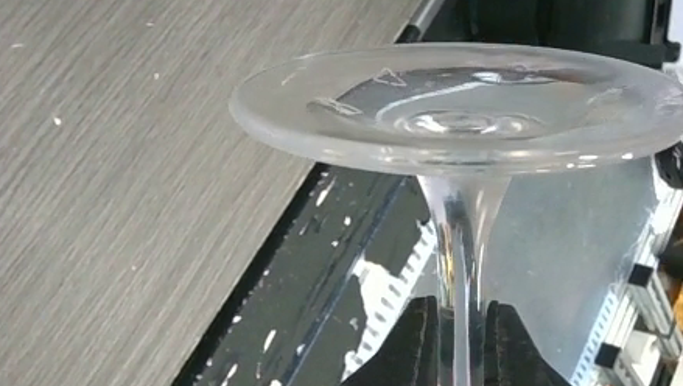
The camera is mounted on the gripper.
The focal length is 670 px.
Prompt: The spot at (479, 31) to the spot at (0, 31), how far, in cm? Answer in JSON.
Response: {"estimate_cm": 29.7}

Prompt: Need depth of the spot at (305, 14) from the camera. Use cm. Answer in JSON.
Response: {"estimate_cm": 39.4}

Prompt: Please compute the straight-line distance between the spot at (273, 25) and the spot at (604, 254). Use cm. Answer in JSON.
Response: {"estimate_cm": 51.2}

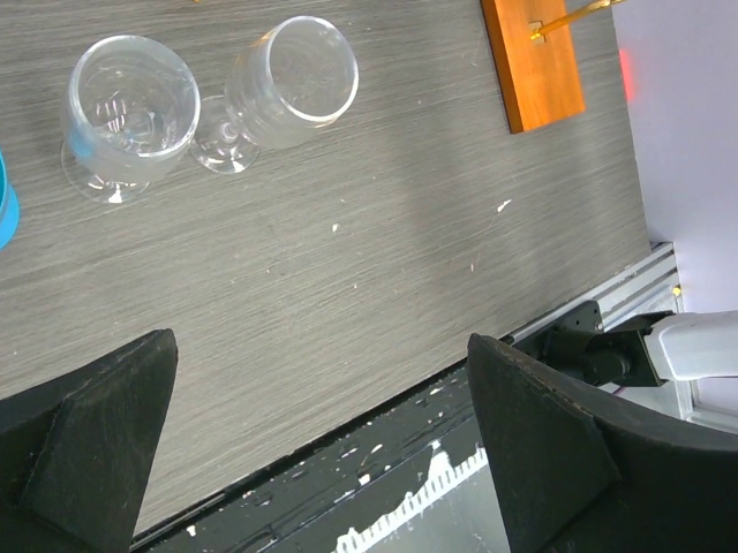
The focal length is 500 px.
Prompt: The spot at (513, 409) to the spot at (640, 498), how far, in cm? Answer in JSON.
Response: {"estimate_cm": 4.5}

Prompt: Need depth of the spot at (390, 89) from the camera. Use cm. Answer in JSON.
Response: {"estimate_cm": 52.1}

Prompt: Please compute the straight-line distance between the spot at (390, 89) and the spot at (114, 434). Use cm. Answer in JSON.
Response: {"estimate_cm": 48.3}

